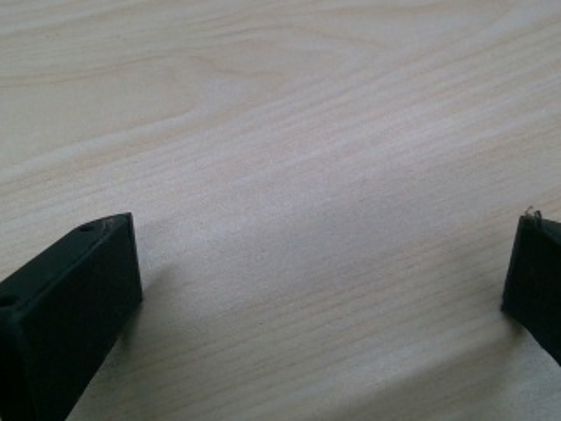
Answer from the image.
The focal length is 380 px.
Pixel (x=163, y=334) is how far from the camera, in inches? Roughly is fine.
4 inches.

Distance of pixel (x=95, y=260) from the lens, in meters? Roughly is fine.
0.07 meters.

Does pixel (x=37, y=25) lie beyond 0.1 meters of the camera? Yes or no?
Yes.

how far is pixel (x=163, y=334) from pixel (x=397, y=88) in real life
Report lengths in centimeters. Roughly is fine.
10 centimeters.

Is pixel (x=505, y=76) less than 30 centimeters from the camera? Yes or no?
Yes.

